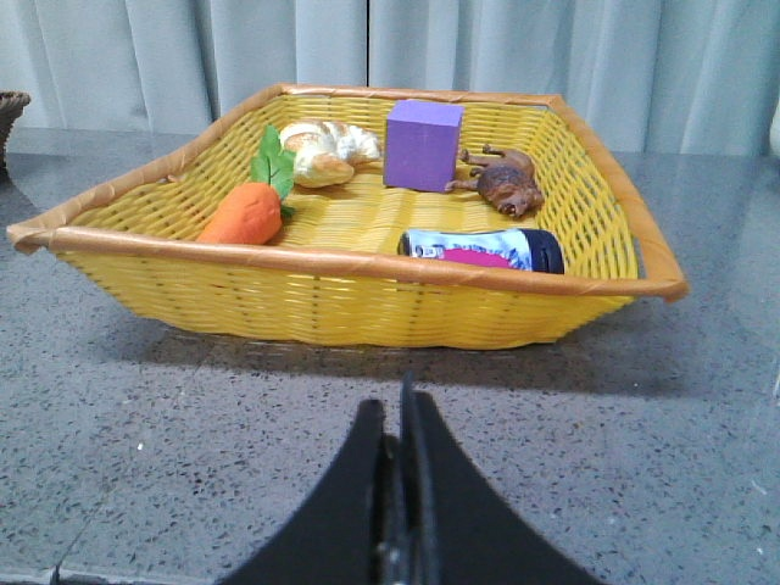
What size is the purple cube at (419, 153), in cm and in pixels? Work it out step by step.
Physical size ~ 7.7 cm
Opposite edges: (414, 188), (427, 102)
Apparent size = sqrt((427 - 414)**2 + (188 - 102)**2) = 87 px
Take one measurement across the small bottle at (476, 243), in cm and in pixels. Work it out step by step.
Physical size ~ 8.0 cm
Opposite edges: (402, 236), (561, 252)
Apparent size = sqrt((561 - 402)**2 + (252 - 236)**2) = 160 px
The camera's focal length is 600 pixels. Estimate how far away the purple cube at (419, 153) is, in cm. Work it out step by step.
Distance = focal length * physical size / apparent size = 600 * 7.7 / 87 = 53.1 cm
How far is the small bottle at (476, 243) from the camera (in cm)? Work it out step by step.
Distance = focal length * physical size / apparent size = 600 * 8.0 / 160 = 30.0 cm
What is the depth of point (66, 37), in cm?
73.5
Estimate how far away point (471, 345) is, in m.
0.296
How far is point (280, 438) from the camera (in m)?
0.247
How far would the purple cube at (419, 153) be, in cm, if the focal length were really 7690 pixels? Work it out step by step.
Distance = focal length * physical size / apparent size = 7690 * 7.7 / 87 = 680.6 cm
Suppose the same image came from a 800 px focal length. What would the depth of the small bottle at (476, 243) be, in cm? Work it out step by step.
Distance = focal length * physical size / apparent size = 800 * 8.0 / 160 = 40.0 cm
